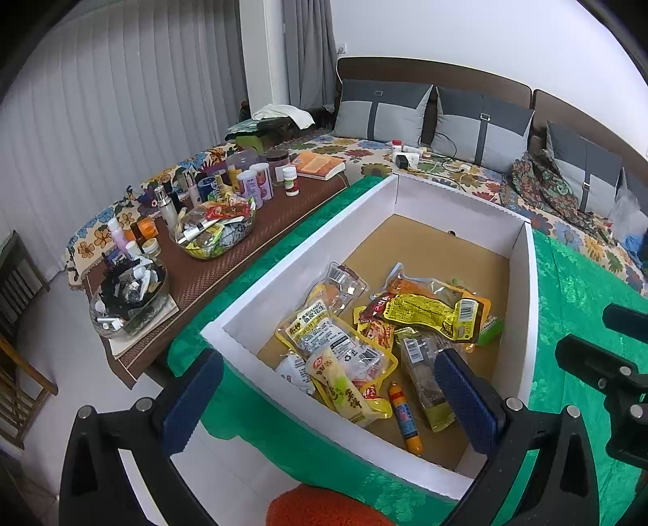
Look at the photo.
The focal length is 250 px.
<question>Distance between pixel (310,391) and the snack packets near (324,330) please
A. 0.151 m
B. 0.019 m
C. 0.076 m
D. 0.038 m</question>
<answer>C. 0.076 m</answer>
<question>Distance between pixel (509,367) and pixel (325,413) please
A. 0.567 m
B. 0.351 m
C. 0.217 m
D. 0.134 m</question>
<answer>C. 0.217 m</answer>
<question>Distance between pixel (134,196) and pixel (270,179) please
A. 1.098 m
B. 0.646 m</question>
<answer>B. 0.646 m</answer>
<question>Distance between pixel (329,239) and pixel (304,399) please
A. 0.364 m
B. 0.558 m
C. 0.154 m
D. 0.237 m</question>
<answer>D. 0.237 m</answer>
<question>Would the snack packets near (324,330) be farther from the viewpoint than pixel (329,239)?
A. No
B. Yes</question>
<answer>A. No</answer>
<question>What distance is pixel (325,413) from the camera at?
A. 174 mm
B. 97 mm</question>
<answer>A. 174 mm</answer>
